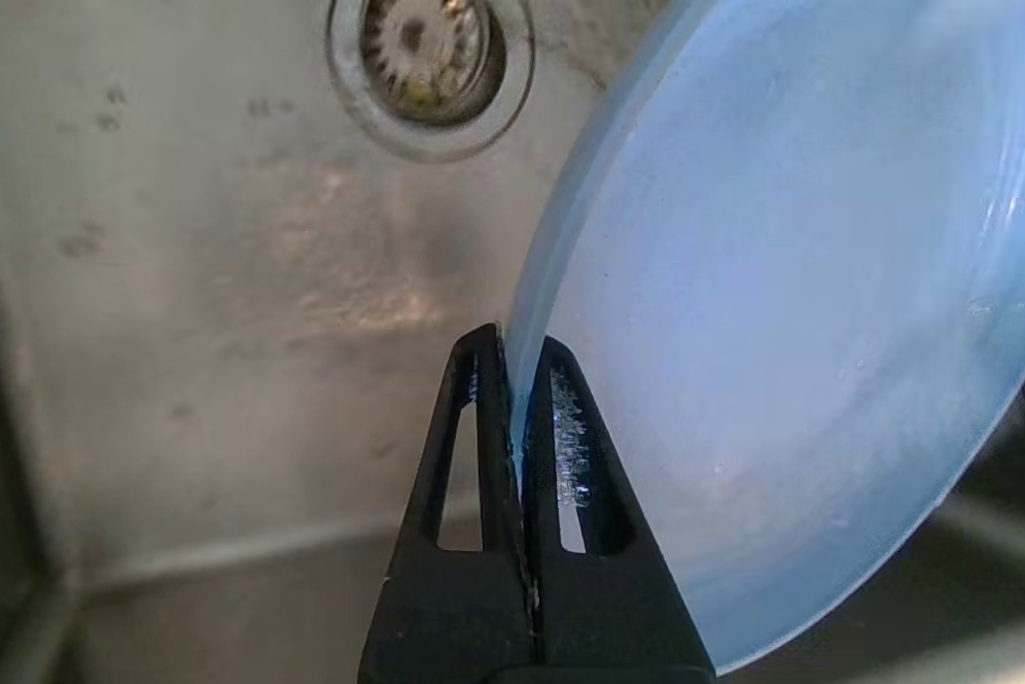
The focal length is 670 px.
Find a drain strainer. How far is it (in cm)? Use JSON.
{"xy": [429, 58], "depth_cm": 37.2}
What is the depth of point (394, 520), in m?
0.408
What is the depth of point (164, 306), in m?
0.349
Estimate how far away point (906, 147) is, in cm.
16.3
